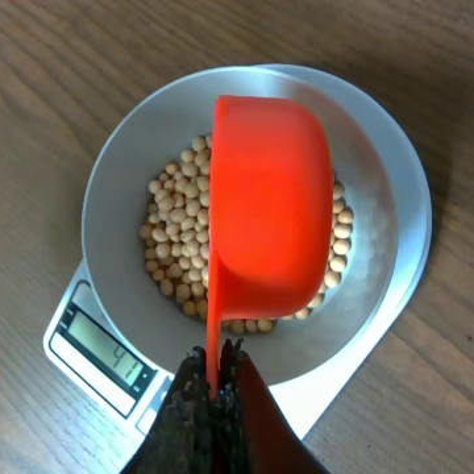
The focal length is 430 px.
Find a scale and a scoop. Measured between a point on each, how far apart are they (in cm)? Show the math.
Scale: at (121, 379), depth ≈ 24.8 cm
Scoop: at (270, 159), depth ≈ 9.2 cm
Difference in the image plane ≈ 11.8 cm
Depth difference = 24.8 - 9.2 = 15.6 cm
Distance = sqrt(difference in the image plane^2 + depth difference^2) = sqrt(11.8^2 + 15.6^2) = 19.6 cm
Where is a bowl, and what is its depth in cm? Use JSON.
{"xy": [171, 117], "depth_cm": 17.6}
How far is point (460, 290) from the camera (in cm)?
20.6
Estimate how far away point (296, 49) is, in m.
0.229
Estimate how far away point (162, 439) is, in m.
0.065
